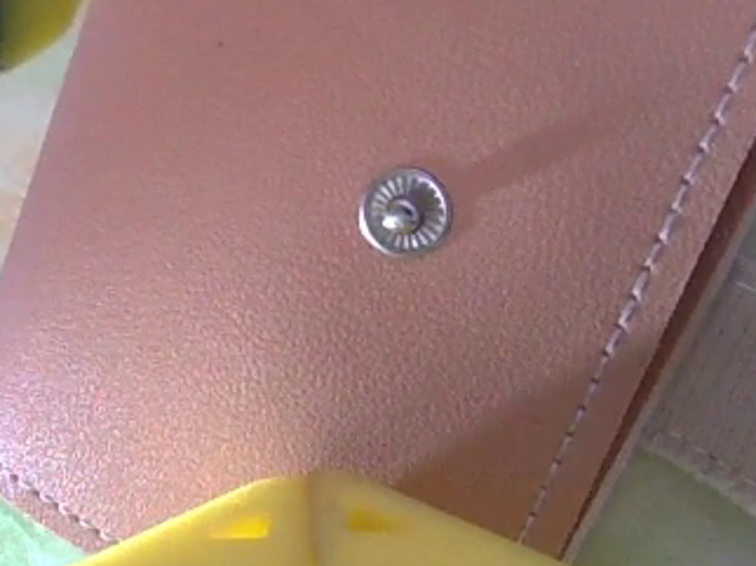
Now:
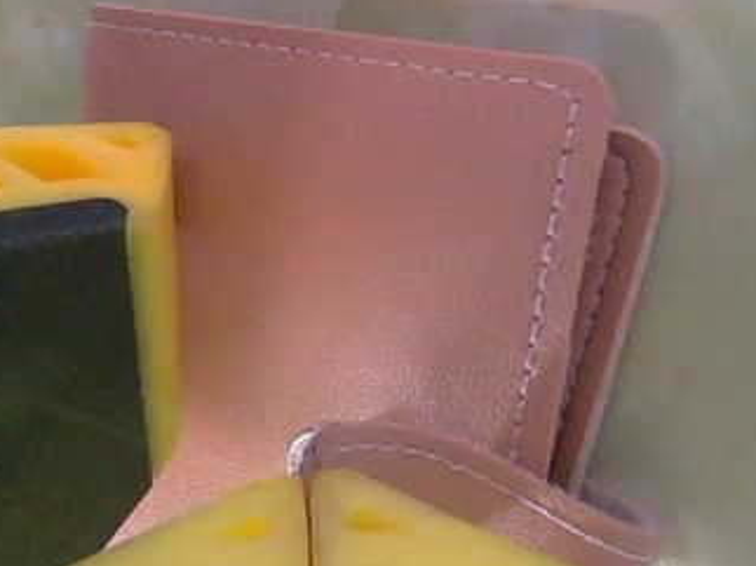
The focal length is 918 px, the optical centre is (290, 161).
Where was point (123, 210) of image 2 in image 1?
moved
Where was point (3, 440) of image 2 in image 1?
moved
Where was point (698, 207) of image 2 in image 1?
out of view
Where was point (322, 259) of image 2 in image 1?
out of view
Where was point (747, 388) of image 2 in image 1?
out of view
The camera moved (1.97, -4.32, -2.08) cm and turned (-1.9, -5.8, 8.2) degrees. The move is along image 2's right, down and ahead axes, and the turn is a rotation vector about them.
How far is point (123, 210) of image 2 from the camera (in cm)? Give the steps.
Match in image 1: it moved, so can't triangulate
Depth by eye ≈ 8.6 cm
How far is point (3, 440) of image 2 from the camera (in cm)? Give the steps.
Match in image 1: it moved, so can't triangulate
Depth by eye ≈ 7.9 cm
